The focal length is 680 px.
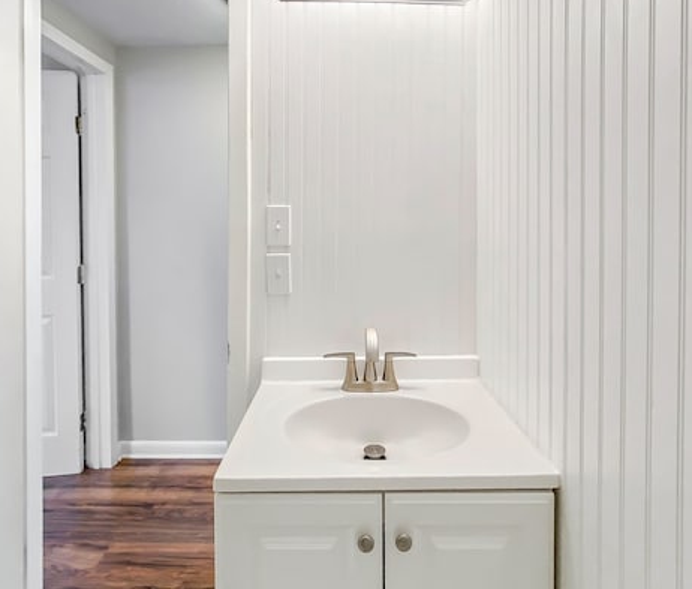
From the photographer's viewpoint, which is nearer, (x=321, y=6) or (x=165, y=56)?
(x=321, y=6)

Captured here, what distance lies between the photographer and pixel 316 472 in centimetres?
115

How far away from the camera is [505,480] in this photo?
1141 millimetres

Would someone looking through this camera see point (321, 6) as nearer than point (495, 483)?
No

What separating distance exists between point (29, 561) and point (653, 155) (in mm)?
1920

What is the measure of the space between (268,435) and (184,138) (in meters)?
2.56

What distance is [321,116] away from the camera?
1879 mm

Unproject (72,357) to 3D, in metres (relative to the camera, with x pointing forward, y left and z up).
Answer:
(3.43, 1.38, -0.32)

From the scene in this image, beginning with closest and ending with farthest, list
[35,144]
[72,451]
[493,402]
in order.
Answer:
[493,402], [35,144], [72,451]

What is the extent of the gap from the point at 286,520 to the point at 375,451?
1.58 feet

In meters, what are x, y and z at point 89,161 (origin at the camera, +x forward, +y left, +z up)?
(3.47, 1.29, 0.67)

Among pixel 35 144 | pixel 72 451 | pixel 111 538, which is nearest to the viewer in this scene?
pixel 35 144

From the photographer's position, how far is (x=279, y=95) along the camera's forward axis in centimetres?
188

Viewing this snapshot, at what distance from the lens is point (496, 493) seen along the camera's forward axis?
1146 millimetres

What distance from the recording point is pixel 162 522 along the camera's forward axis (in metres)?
2.83

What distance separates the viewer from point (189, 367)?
3.63m

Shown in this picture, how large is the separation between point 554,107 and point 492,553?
30.0 inches

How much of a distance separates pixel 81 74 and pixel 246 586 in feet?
9.97

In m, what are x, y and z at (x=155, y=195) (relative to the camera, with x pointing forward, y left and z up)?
(3.62, 1.01, 0.52)

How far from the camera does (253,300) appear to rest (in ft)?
6.17

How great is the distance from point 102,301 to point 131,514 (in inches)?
44.1

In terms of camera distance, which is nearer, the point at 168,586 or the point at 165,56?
the point at 168,586

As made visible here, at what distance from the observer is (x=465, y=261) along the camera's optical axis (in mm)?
1893
